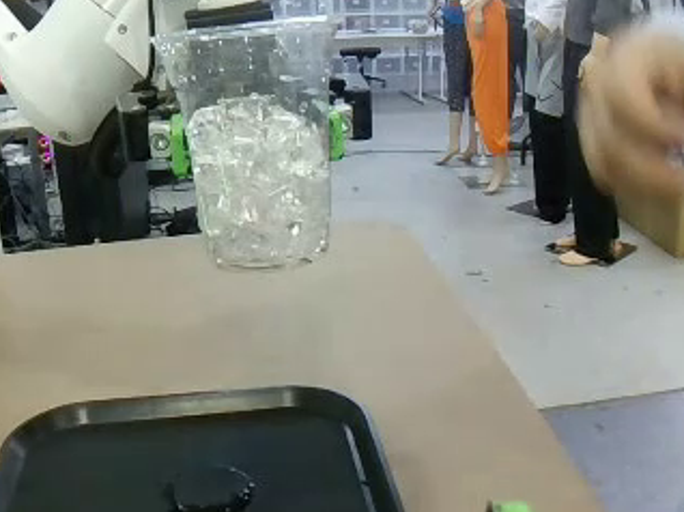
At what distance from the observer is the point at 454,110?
5087 mm

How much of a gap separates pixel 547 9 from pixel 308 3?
2.734m

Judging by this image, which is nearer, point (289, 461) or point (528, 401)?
point (289, 461)

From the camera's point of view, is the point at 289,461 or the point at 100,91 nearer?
the point at 289,461

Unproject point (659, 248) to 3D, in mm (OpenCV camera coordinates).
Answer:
(1527, -46, 3567)

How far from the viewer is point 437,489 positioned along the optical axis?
464 mm

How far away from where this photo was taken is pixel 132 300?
2.546 feet

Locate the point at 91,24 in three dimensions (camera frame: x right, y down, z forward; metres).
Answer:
(-0.180, -0.174, 0.543)

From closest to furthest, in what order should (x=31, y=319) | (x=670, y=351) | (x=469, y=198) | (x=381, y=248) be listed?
1. (x=31, y=319)
2. (x=381, y=248)
3. (x=670, y=351)
4. (x=469, y=198)

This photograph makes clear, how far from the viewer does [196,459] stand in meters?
0.500

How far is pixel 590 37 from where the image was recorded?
3.033 metres

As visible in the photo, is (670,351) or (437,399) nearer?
(437,399)

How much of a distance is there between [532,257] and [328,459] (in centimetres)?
318.1

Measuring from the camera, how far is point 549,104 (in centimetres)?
367.1

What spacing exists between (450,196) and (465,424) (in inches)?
157.15

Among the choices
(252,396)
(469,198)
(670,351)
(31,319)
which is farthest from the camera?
(469,198)

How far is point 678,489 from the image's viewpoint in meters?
1.910

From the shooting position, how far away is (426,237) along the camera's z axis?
3.826 meters

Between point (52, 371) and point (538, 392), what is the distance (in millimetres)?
2015

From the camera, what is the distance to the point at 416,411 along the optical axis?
1.833ft

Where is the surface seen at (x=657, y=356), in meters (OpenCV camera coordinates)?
(1.119, 0.335, 2.609)

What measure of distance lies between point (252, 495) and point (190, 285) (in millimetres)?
385

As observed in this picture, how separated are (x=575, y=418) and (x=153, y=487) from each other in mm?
2010
